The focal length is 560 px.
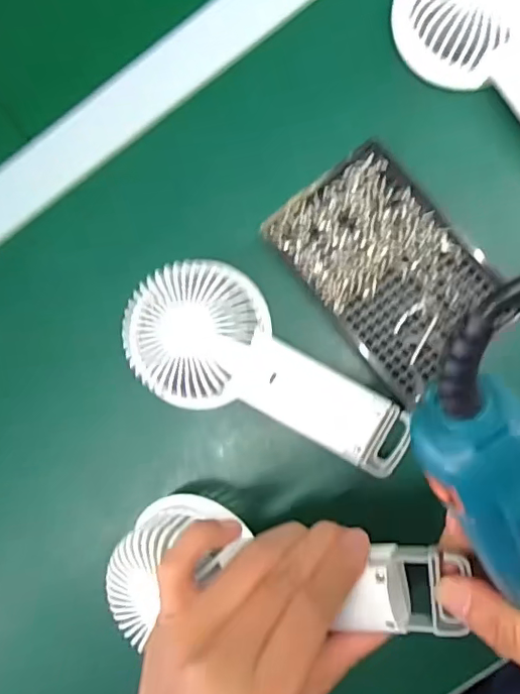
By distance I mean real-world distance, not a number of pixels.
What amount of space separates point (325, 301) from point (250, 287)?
0.048m

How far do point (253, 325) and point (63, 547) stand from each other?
1.224ft

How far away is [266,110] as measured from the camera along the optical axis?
453 millimetres

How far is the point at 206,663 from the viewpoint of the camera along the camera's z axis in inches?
9.08

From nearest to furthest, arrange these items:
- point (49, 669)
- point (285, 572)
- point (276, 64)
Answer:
point (285, 572)
point (276, 64)
point (49, 669)

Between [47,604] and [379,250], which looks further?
[47,604]

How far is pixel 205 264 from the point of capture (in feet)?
1.088

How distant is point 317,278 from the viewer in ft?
1.103

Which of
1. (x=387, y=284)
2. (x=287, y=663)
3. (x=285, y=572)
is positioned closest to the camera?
(x=287, y=663)

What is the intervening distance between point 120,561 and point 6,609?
0.275m

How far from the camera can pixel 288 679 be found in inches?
8.73

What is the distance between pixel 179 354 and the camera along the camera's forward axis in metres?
0.316

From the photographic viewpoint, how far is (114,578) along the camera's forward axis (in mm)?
306

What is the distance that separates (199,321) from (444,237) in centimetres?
15.3

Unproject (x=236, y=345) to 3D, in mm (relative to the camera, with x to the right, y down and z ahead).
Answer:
(-14, -1, 319)

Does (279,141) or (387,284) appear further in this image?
(279,141)

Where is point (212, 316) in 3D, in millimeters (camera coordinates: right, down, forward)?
(-27, -18, 321)

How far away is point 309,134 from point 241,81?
0.077m

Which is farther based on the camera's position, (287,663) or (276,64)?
(276,64)

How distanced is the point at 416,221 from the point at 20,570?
0.464 m

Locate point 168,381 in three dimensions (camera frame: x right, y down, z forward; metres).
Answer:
(-0.053, 0.020, 0.322)

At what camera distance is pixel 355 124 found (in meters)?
0.473

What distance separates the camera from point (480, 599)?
235 mm
